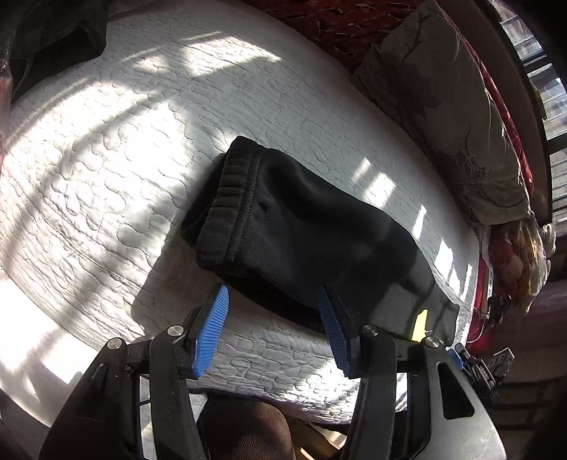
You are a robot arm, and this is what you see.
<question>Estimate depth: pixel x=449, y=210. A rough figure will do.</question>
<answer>0.42m</answer>
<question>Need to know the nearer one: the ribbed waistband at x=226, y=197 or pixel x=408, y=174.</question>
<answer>the ribbed waistband at x=226, y=197</answer>
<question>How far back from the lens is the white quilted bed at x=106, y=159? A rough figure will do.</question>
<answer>0.13m</answer>
